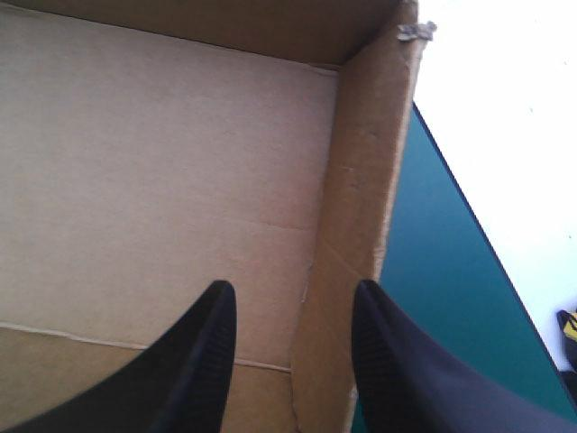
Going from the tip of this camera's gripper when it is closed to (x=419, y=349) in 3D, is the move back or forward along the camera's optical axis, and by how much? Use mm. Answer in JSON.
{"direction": "back", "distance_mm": 38}

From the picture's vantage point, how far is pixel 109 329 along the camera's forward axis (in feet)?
0.835

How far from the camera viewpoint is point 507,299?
273 millimetres

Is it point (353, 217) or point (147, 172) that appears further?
point (147, 172)

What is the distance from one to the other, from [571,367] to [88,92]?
13.02 inches

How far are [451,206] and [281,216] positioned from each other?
0.102 m

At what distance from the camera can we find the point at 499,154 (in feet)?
0.878

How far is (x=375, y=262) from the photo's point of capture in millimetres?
165

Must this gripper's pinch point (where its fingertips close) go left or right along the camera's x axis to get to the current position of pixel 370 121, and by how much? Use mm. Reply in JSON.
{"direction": "right", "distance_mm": 33}

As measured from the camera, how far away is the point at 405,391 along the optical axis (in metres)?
0.074

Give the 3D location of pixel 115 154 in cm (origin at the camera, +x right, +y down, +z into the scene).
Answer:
(-9.5, -2.3, 24.7)

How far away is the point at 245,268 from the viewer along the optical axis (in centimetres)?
25.7

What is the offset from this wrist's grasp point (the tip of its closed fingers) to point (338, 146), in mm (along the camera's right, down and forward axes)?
(25, -58, 112)

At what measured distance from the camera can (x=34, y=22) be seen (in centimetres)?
23.8

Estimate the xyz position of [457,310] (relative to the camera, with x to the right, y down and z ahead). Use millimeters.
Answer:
(103, 69, 271)

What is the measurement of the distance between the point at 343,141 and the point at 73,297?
17.3 cm

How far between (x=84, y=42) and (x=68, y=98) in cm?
3.1

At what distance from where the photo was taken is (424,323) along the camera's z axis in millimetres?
270

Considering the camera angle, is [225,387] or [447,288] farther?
[447,288]

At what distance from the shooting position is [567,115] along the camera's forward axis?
0.269 metres

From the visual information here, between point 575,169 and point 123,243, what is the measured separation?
0.270 meters

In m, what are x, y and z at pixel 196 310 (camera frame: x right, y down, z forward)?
(-0.020, 0.026, 0.099)

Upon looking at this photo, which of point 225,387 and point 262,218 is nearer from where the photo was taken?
point 225,387

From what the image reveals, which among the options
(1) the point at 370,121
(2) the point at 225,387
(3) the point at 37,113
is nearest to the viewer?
(2) the point at 225,387

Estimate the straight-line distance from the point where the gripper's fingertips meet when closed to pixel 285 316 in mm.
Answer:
143

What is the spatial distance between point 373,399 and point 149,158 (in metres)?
0.189

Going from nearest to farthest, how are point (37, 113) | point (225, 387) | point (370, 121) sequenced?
point (225, 387) < point (370, 121) < point (37, 113)
